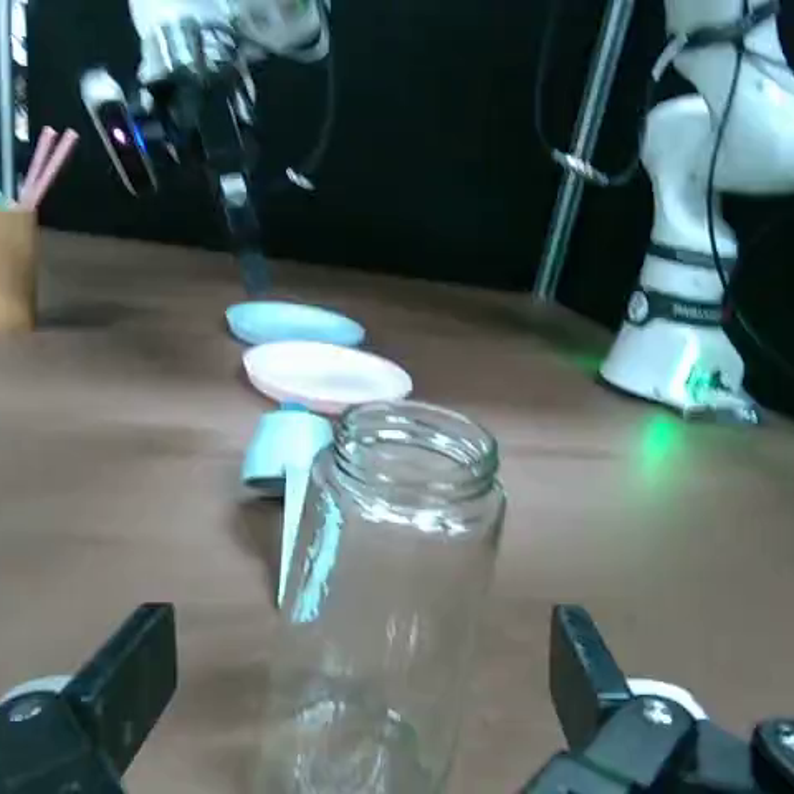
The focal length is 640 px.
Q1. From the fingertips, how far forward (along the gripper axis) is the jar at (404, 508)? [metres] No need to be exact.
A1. Estimated 0.05 m.

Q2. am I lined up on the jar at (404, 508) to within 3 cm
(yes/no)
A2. Yes.

